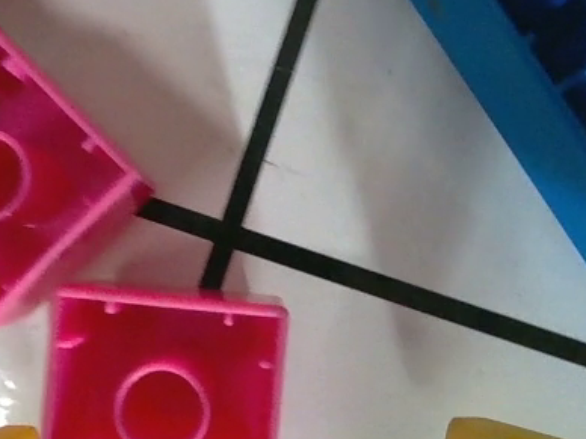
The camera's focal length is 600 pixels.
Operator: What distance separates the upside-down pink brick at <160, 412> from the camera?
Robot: 0.083 m
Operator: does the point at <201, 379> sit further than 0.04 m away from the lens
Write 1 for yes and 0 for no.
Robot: 1
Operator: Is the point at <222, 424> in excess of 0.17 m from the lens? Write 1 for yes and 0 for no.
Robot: 0
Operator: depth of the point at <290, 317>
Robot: 0.101 m
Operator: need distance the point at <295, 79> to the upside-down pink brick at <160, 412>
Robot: 0.059 m
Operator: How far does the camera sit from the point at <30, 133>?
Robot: 0.089 m
